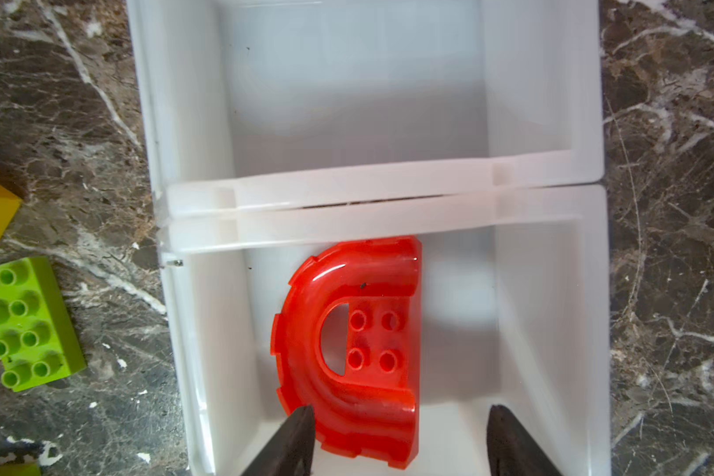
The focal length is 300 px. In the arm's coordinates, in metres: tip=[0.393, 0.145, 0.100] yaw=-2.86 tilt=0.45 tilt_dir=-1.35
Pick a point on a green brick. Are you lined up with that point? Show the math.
Green brick: pixel (52, 363)
Where the gripper would land: (393, 370)
Offset right in the picture ≈ -0.185 m
Offset up in the picture ≈ -0.006 m (as if seen from straight overhead; perspective puts the point's pixel above the landing spot)
Picture right, in the arm's axes = (cos(yaw), sin(yaw)) = (cos(-2.86), sin(-2.86)) = (-0.961, -0.278)
Picture up, in the arm's axes = (-sin(yaw), cos(yaw)) = (0.278, -0.961)
Move = offset right × picture right + offset up × picture up = -0.185 × (-0.961, -0.278) + (-0.006) × (0.278, -0.961) = (0.176, 0.057) m
Goal = tip + move = (0.393, 0.145) + (0.176, 0.057) = (0.569, 0.202) m
Distance to move = √(0.176² + 0.057²) = 0.185 m
Lined up (within 0.02 m)? 0.185 ≥ 0.02, so no
